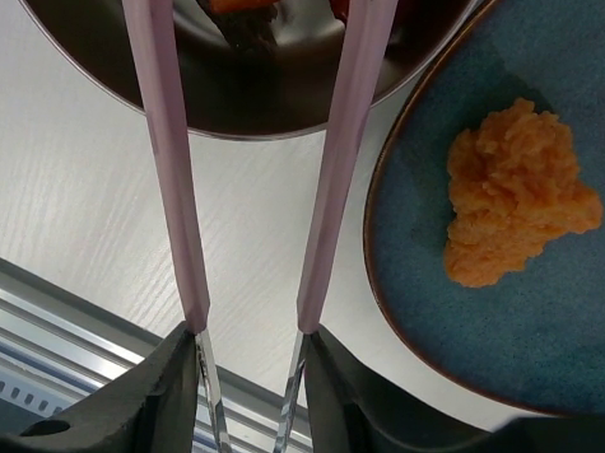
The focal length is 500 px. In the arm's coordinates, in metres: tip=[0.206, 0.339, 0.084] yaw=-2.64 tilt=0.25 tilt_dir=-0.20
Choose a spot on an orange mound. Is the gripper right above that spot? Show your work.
Orange mound: at (520, 196)
Where the gripper would land: (287, 195)
Offset right in the image ≈ 0.070 m
Offset up in the image ≈ 0.038 m
Image right, in the arm's axes = (cos(yaw), sin(yaw)) = (cos(-2.64), sin(-2.64)) = (-0.877, -0.481)
Image up, in the arm's axes = (-sin(yaw), cos(yaw)) = (0.481, -0.877)
Move = offset right × image right + offset up × image up = 0.070 × (-0.877, -0.481) + 0.038 × (0.481, -0.877) = (-0.043, -0.067) m
New position = tip + move = (0.206, 0.339) + (-0.043, -0.067) = (0.163, 0.272) m
Distance to move = √((-0.043)² + (-0.067)²) = 0.080 m
Lined up (within 0.02 m)? 0.080 ≥ 0.02, so no
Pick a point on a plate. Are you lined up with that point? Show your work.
Plate: at (559, 339)
Where the gripper would land: (287, 195)
Offset right in the image ≈ 0.121 m
Offset up in the image ≈ -0.052 m
Image right, in the arm's axes = (cos(yaw), sin(yaw)) = (cos(-2.64), sin(-2.64)) = (-0.877, -0.481)
Image up, in the arm's axes = (-sin(yaw), cos(yaw)) = (0.481, -0.877)
Move = offset right × image right + offset up × image up = 0.121 × (-0.877, -0.481) + (-0.052) × (0.481, -0.877) = (-0.131, -0.013) m
New position = tip + move = (0.206, 0.339) + (-0.131, -0.013) = (0.075, 0.326) m
Distance to move = √((-0.131)² + (-0.013)²) = 0.132 m
Lined up (within 0.02 m)? 0.132 ≥ 0.02, so no
